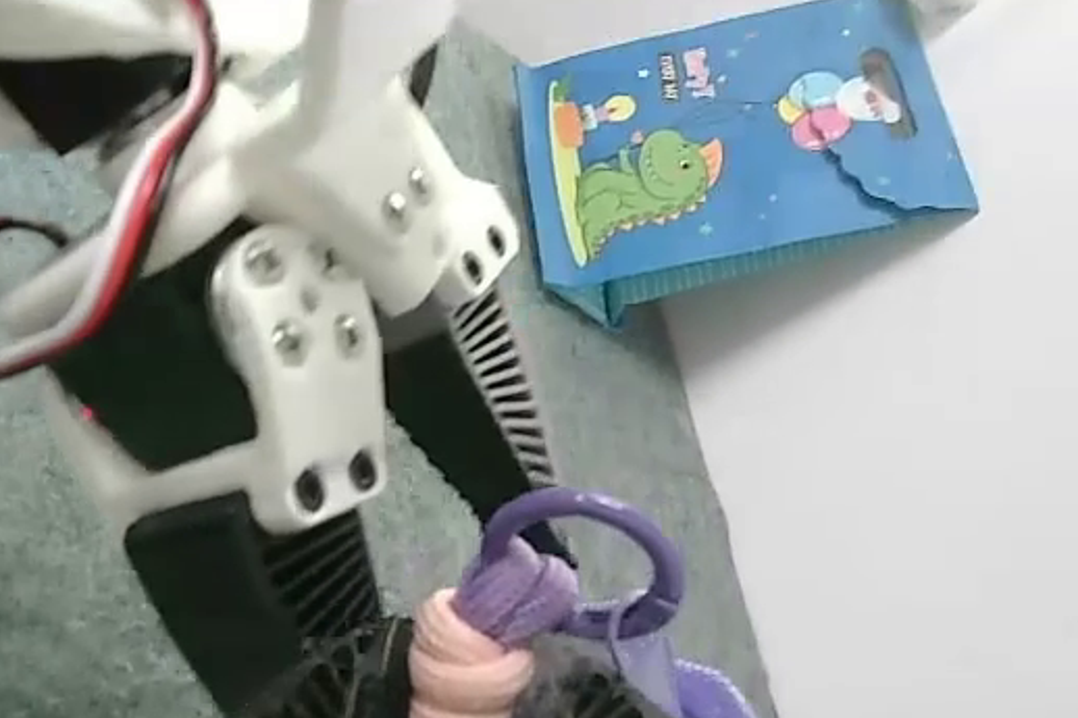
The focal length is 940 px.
the blue dinosaur card width (real): 0.268 metres
distance camera to the blue dinosaur card: 0.614 metres
